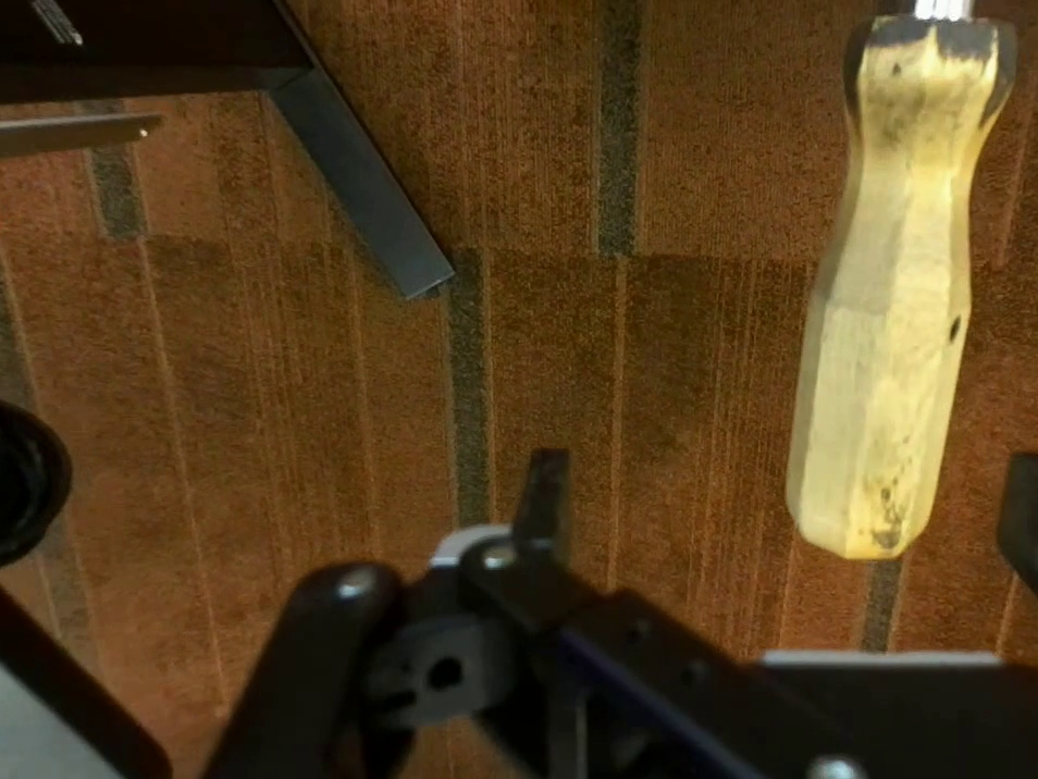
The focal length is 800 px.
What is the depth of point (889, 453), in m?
0.185
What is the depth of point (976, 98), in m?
0.159
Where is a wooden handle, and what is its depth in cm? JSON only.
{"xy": [928, 67], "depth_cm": 15.7}
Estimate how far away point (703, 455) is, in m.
1.148
